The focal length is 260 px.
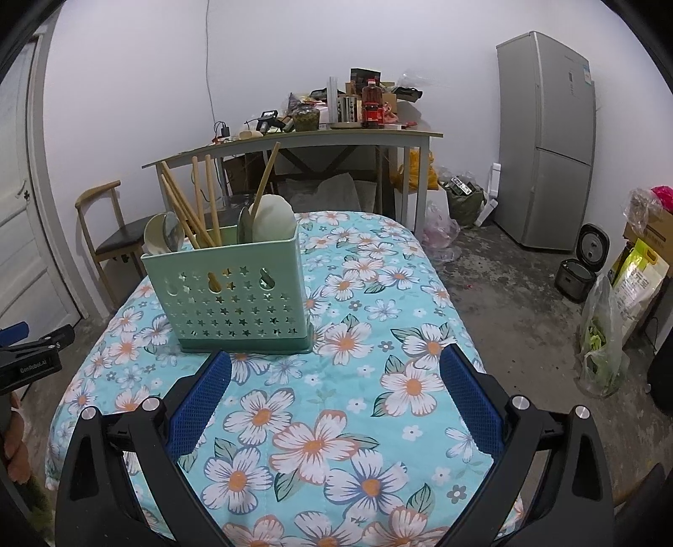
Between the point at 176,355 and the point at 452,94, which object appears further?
the point at 452,94

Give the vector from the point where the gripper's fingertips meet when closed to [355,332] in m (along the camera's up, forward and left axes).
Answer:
(-0.030, 0.184, -0.026)

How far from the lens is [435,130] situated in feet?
5.674

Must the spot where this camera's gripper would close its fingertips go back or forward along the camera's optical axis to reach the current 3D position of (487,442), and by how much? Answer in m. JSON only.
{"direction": "back", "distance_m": 0.070}

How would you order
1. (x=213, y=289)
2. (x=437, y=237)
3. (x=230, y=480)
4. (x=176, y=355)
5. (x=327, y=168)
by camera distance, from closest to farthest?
(x=230, y=480) < (x=213, y=289) < (x=176, y=355) < (x=437, y=237) < (x=327, y=168)

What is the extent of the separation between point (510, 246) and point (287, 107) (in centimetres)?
189.0

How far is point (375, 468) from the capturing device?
0.569 feet

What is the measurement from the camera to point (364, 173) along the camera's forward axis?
64.21 inches

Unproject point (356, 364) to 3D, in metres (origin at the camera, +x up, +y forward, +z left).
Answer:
(-0.095, 0.275, -0.026)

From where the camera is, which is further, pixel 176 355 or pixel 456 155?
pixel 456 155

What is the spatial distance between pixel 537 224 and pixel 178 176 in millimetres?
2677

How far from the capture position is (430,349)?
280 millimetres

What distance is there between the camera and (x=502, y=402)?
64 mm

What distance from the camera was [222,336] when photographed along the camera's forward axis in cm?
28.7

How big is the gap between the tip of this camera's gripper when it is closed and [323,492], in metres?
0.142

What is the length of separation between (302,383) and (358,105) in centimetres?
125.5

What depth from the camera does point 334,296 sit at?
14.75 inches

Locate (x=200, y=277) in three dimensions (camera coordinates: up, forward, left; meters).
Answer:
(0.000, 0.244, 0.138)

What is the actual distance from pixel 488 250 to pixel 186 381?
1836mm

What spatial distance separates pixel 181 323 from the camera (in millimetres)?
278

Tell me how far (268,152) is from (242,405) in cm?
202.9

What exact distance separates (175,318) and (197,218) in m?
0.124

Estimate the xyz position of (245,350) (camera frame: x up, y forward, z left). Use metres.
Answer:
(-0.088, 0.294, 0.106)

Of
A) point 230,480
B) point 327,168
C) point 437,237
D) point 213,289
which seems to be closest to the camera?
point 230,480

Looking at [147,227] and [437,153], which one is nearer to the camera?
[147,227]

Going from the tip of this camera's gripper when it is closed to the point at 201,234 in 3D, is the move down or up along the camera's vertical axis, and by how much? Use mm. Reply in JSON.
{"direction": "up", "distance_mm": 87}

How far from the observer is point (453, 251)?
4.666 feet
